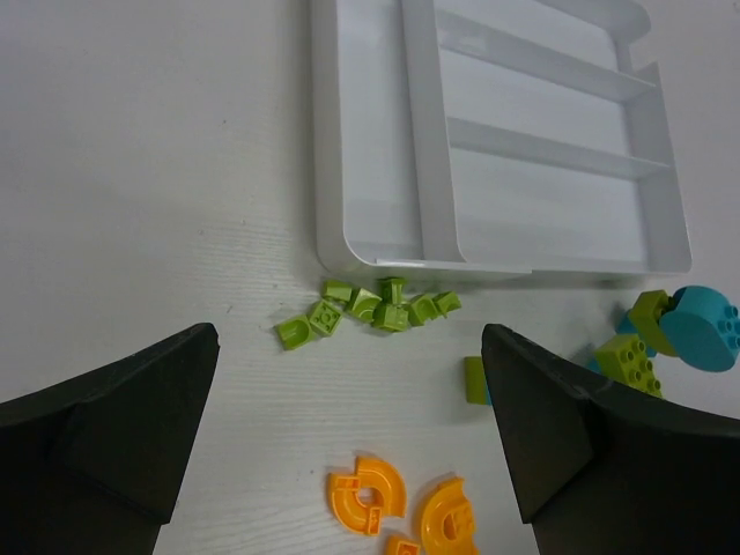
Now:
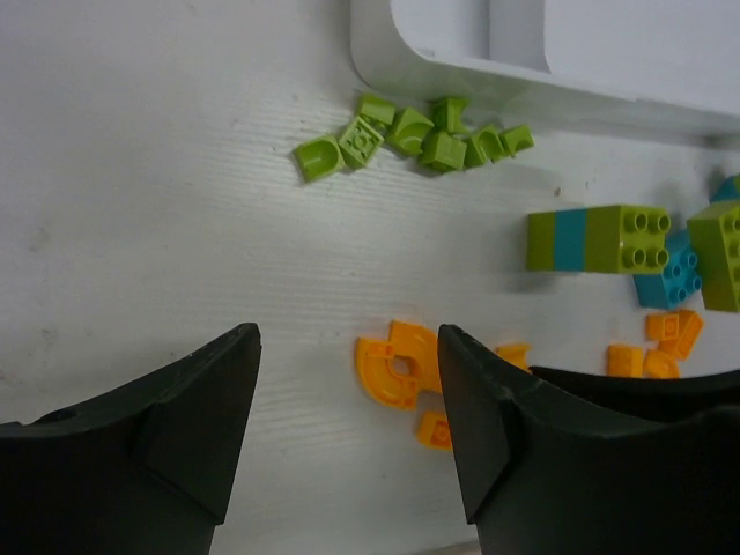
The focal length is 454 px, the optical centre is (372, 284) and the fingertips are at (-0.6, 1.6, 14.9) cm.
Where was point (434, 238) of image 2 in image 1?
[387, 385]
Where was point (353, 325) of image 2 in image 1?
[324, 463]
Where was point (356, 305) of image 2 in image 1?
[326, 446]
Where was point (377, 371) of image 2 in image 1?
[346, 502]
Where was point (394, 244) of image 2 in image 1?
[356, 393]
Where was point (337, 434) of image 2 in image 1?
out of view
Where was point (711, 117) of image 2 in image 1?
[599, 274]
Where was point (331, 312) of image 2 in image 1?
[306, 453]
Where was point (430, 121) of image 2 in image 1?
[379, 297]
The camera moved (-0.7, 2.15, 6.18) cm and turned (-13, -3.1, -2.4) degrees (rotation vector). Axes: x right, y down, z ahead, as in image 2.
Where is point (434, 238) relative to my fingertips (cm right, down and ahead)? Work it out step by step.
Same point in image 1: (387, 385)
Lens distortion: small
With the camera's turn undone = (387, 385) rotated by (13, 3.1, 2.4) degrees = (409, 282)
Shift in y = 282 − 238 = 44 px
Pixels from centre = 282 − 284 = -2 px
Depth = (focal length × move down − pixels from centre × move ahead) ÷ shift = (454 × 2.15 − (-2) × 6.18) ÷ 44 = (976.1 − (-12.36)) ÷ 44 = 988.46 ÷ 44 = 22.5 cm
Right of the camera = (x − centre x) × depth ÷ focal length = (434 − 372) × 22.5 ÷ 454 = 3.1 cm
Down from the camera = (y − centre y) × depth ÷ focal length = (238 − 284) × 22.5 ÷ 454 = -2.3 cm
Offset = (right, down, depth) − fingertips = (3.1, -2.3, 22.5) − (-0.6, 1.6, 14.9) = (3.7, -3.9, 7.6) cm
Between the fingers? no
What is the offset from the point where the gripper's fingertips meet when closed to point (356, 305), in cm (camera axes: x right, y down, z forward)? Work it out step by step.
Same point in image 1: (326, 446)
Lens distortion: small
With the camera's turn undone = (326, 446) rotated by (13, 3.1, 2.4) degrees = (348, 335)
Shift in y = 335 − 305 = 30 px
Pixels from centre = 335 − 284 = 51 px
Depth = (focal length × move down − pixels from centre × move ahead) ÷ shift = (454 × 2.15 − 51 × 6.18) ÷ 30 = (976.1 − 315.18) ÷ 30 = 660.92 ÷ 30 = 22.0 cm
Right of the camera = (x − centre x) × depth ÷ focal length = (356 − 372) × 22.0 ÷ 454 = -0.8 cm
Down from the camera = (y − centre y) × depth ÷ focal length = (305 − 284) × 22.0 ÷ 454 = 1.0 cm
Offset = (right, down, depth) − fingertips = (-0.8, 1.0, 22.0) − (-0.6, 1.6, 14.9) = (-0.2, -0.6, 7.1) cm
Between the fingers? no
